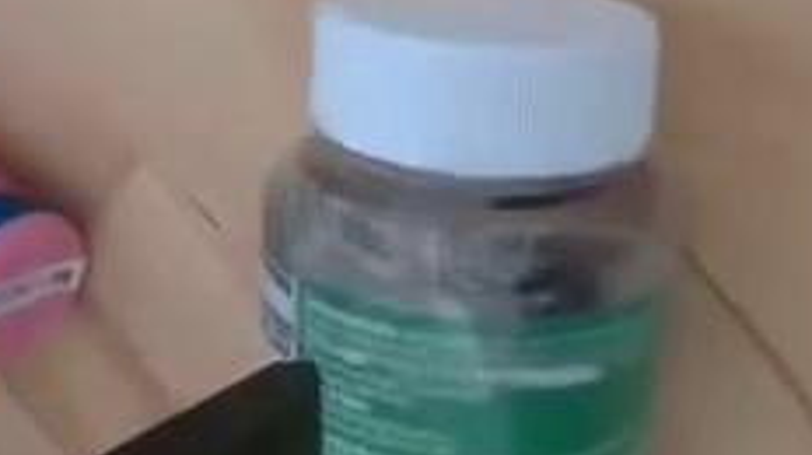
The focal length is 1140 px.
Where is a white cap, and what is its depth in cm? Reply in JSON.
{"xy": [484, 75], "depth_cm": 14.3}
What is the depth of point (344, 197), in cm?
15.2
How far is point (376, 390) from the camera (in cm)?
15.4
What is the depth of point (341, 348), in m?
0.15
